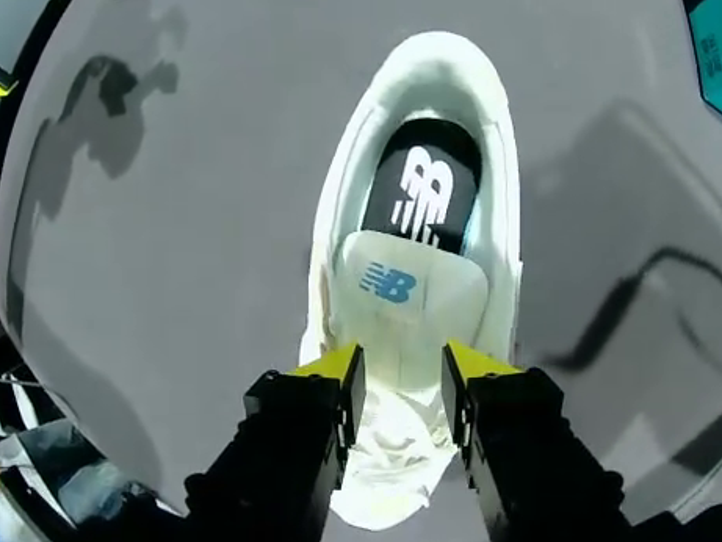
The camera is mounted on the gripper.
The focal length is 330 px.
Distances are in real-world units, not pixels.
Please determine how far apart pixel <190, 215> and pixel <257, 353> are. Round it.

12 centimeters

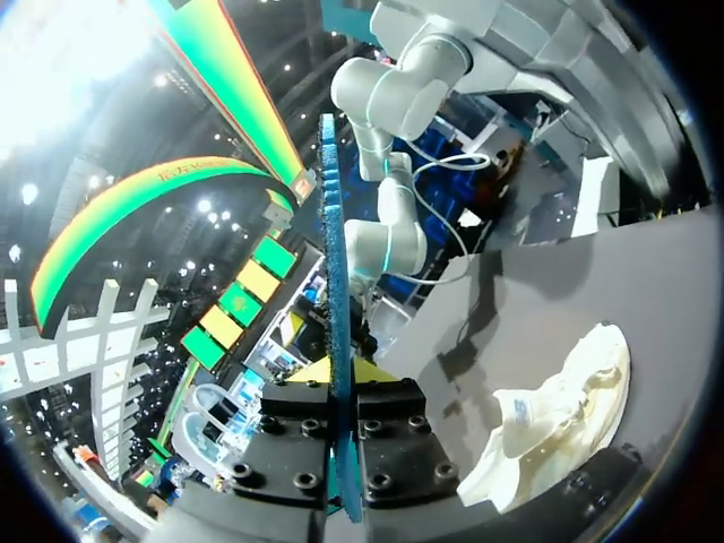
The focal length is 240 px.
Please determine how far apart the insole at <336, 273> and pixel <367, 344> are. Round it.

26 centimeters

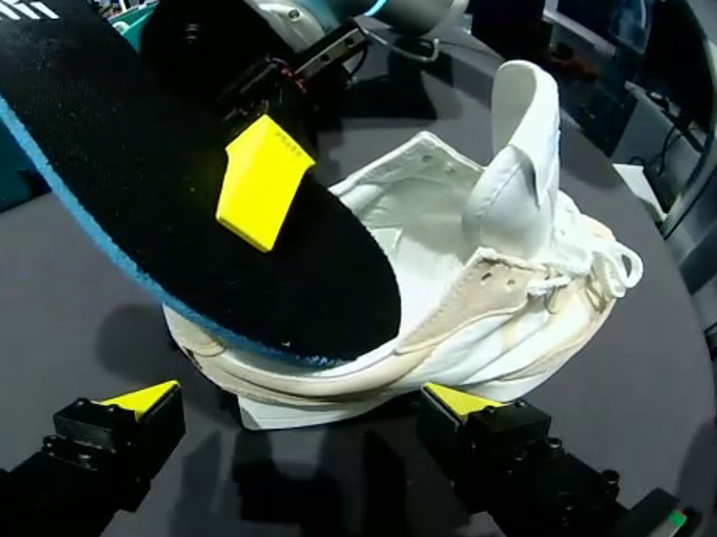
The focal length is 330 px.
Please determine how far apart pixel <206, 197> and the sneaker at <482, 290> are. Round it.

9 centimeters

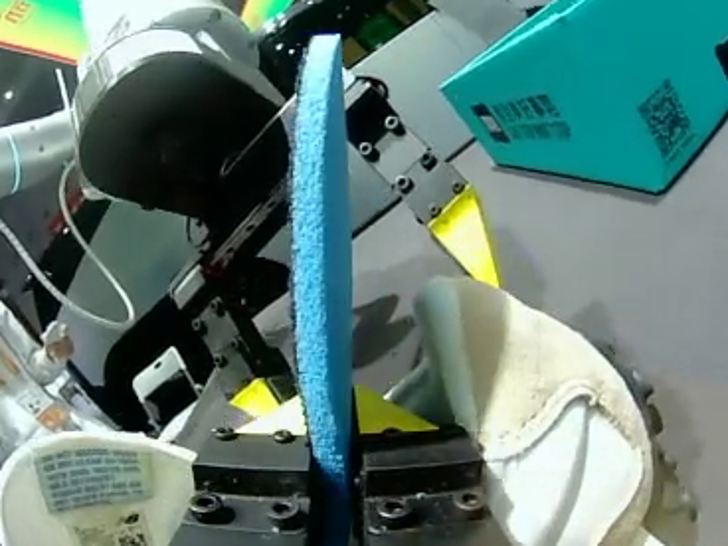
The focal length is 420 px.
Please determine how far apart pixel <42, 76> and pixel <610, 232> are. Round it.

662 centimeters

